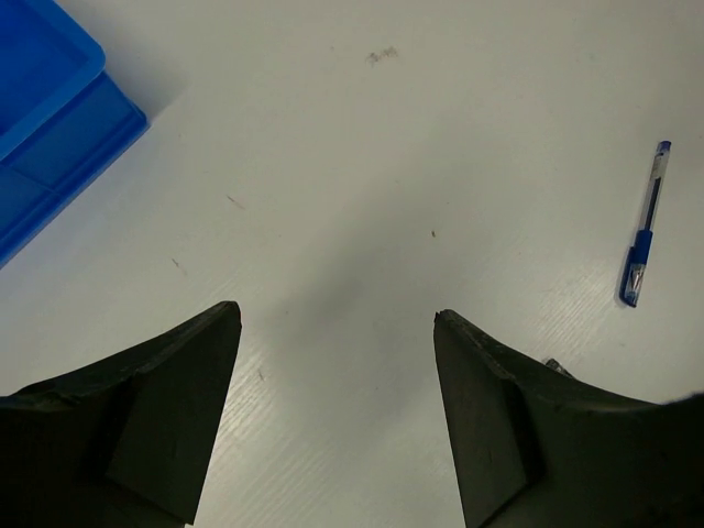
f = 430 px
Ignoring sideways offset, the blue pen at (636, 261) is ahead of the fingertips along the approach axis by 14.8 centimeters.
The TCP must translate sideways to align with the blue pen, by 23.8 centimeters to the right.
